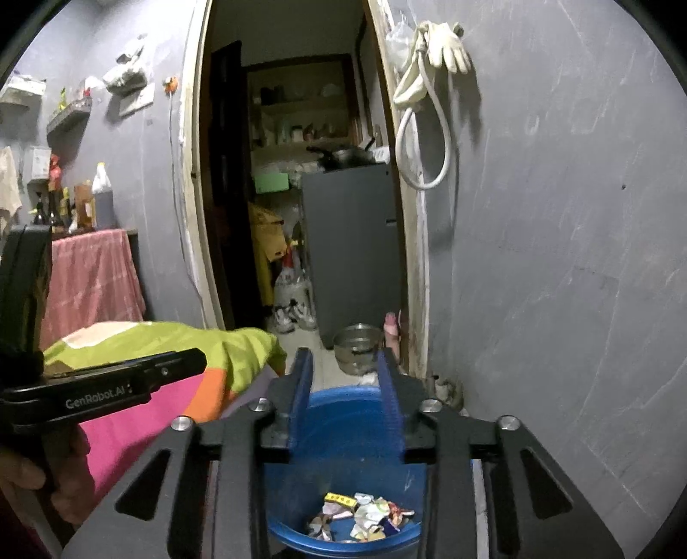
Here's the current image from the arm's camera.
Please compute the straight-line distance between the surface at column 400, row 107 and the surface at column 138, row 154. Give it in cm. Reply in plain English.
As the crow flies, the surface at column 400, row 107 to the surface at column 138, row 154 is 87.1 centimetres.

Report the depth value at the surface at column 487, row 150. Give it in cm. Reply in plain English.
Seen from the camera, the surface at column 487, row 150 lies at a depth of 51.6 centimetres.

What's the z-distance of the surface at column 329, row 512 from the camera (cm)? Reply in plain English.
The camera is separated from the surface at column 329, row 512 by 34.9 centimetres.

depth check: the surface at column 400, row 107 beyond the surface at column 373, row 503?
yes

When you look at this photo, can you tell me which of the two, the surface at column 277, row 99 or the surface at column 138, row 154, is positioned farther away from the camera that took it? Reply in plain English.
Looking at the surface at column 277, row 99 and the surface at column 138, row 154, the one further back is the surface at column 277, row 99.

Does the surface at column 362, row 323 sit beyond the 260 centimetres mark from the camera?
no

